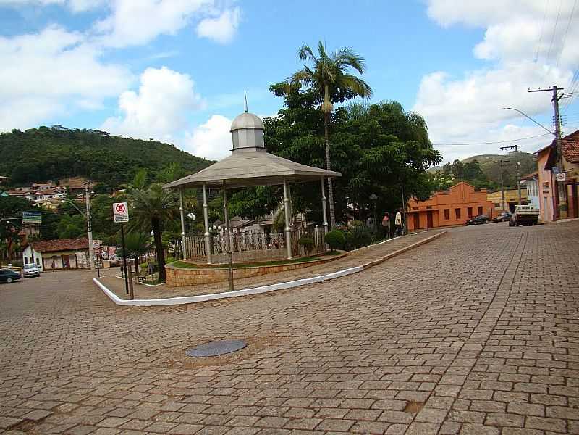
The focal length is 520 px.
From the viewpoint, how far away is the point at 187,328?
31.5 ft

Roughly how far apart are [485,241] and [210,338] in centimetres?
1536

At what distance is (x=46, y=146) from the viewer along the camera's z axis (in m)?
75.8

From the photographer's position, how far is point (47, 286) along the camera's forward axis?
3331 centimetres

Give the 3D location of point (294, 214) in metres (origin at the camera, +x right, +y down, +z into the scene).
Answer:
(0.26, -0.12, 25.19)

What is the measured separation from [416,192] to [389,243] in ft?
45.9

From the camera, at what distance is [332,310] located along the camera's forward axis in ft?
30.5

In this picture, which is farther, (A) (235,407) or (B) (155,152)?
(B) (155,152)

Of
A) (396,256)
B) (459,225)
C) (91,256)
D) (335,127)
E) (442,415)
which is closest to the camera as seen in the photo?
(442,415)

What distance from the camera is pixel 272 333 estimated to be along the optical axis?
8086 millimetres

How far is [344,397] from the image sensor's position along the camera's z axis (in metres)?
4.81

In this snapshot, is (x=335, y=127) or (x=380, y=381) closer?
(x=380, y=381)

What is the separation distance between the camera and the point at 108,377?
6.69 metres

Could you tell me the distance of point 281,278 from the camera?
14.0 m

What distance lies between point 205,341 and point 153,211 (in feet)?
59.5

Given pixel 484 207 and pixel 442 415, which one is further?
pixel 484 207

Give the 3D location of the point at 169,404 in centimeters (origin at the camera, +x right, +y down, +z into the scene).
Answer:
(-122, 190, 529)

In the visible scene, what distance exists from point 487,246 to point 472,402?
14.9 metres

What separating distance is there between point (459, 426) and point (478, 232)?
2701 cm

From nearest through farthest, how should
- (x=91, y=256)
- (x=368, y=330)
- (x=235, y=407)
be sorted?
1. (x=235, y=407)
2. (x=368, y=330)
3. (x=91, y=256)

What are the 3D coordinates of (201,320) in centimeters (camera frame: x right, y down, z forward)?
(-173, 202, 1020)

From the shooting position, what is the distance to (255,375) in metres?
5.93

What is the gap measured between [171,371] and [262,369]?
4.14ft
